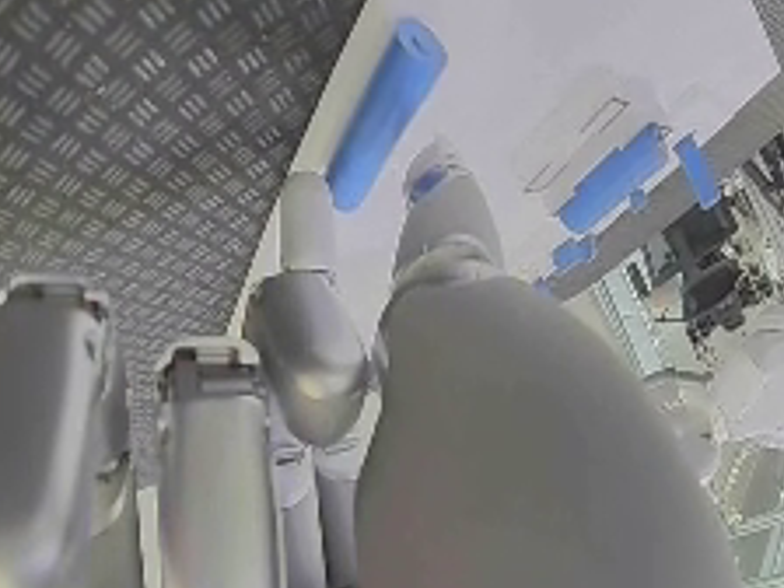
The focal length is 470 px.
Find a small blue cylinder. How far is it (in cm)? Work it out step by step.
Pixel: (386, 117)
Endpoints: (340, 205), (428, 30)
Size in pixels = √((428 - 340)² + (205 - 30)²) = 196 px
Actual size ≈ 5.1 cm
Depth = focal length · actual size / size in pixels = 470 · 5.1 / 196 = 12.2 cm
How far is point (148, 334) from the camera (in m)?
0.19
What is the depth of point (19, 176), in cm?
9.5
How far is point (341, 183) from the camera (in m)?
0.14
